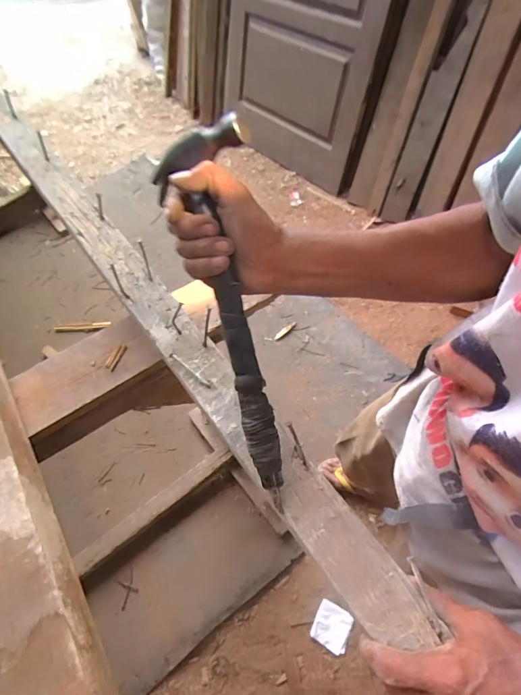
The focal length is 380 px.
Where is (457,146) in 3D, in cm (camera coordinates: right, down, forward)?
(67.5, -68.7, 130.8)

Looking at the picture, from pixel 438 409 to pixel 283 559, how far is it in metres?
0.858

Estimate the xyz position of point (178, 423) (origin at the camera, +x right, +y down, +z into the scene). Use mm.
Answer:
(-275, 255, 1283)

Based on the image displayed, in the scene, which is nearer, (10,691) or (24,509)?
(10,691)

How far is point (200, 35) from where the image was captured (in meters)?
1.403

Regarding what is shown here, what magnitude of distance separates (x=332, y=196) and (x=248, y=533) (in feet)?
4.702

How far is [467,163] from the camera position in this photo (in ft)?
4.406

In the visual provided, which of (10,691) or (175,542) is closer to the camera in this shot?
(10,691)

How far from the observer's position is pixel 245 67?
169.8 centimetres

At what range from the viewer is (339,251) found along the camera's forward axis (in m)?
0.353

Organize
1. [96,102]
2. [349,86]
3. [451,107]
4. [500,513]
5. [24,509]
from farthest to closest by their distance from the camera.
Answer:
[96,102], [349,86], [451,107], [24,509], [500,513]

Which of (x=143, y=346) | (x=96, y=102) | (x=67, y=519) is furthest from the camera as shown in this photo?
(x=96, y=102)

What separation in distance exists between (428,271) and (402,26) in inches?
48.83

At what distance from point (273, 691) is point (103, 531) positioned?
0.596 m

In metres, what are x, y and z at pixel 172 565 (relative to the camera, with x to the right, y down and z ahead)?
(-0.247, 0.610, 1.072)

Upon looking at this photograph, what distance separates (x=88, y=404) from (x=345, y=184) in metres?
1.521

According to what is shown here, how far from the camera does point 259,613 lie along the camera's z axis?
1014 mm

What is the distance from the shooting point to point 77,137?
2260 mm

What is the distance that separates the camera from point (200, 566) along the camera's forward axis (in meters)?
1.067

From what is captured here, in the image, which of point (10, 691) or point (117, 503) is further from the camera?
point (117, 503)

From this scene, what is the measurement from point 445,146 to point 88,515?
1651mm

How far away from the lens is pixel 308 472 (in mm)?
387

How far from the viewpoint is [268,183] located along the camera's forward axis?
1871 mm
